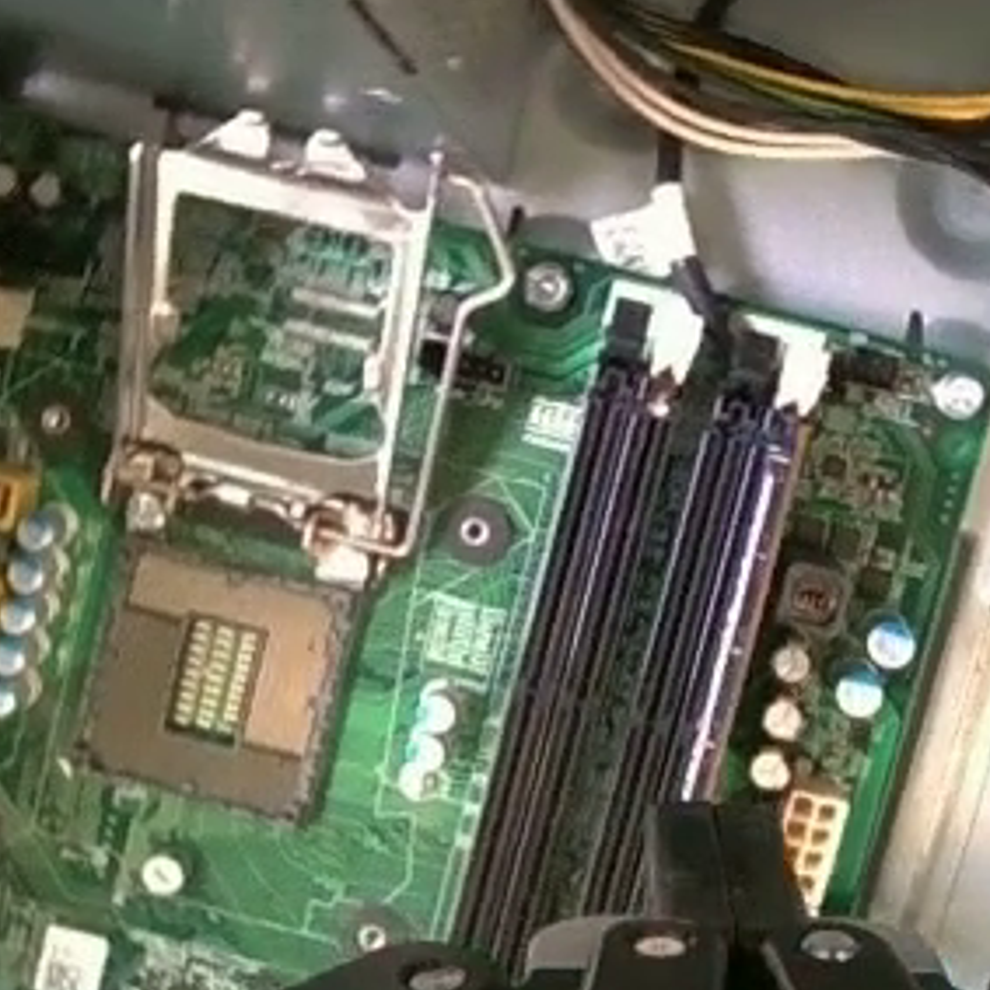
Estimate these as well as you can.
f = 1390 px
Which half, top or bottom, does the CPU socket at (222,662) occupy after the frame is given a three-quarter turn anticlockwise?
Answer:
Top
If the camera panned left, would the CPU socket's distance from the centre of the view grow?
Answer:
No
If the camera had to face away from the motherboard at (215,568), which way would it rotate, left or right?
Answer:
Right
